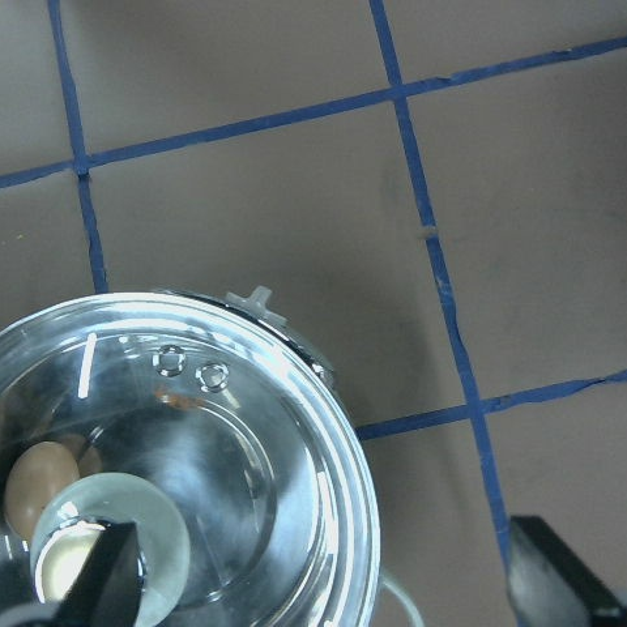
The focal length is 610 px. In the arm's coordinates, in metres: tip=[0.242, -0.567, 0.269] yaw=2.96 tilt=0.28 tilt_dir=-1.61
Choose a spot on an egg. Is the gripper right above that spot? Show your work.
Egg: pixel (45, 469)
Spot straight below the gripper: (311, 472)
Gap right in the picture ≈ -0.157 m
Gap up in the picture ≈ 0.002 m
Picture right, in the arm's axes = (cos(yaw), sin(yaw)) = (cos(2.96), sin(2.96)) = (-0.984, 0.181)
Picture up, in the arm's axes = (-sin(yaw), cos(yaw)) = (-0.181, -0.984)
Move = gap right × picture right + gap up × picture up = -0.157 × (-0.984, 0.181) + 0.002 × (-0.181, -0.984) = (0.154, -0.030) m
Target = tip + move = (0.242, -0.567) + (0.154, -0.030) = (0.396, -0.597) m
Length of the move = √(0.154² + (-0.030)²) = 0.157 m
Lined up (within 0.02 m)? 0.157 ≥ 0.02, so no
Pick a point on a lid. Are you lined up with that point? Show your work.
Lid: pixel (173, 392)
Spot straight below the gripper: (311, 472)
Gap right in the picture ≈ -0.084 m
Gap up in the picture ≈ 0.046 m
Picture right, in the arm's axes = (cos(yaw), sin(yaw)) = (cos(2.96), sin(2.96)) = (-0.984, 0.181)
Picture up, in the arm's axes = (-sin(yaw), cos(yaw)) = (-0.181, -0.984)
Move = gap right × picture right + gap up × picture up = -0.084 × (-0.984, 0.181) + 0.046 × (-0.181, -0.984) = (0.074, -0.060) m
Target = tip + move = (0.242, -0.567) + (0.074, -0.060) = (0.316, -0.627) m
Length of the move = √(0.074² + (-0.060)²) = 0.095 m
Lined up (within 0.02 m)? 0.095 ≥ 0.02, so no
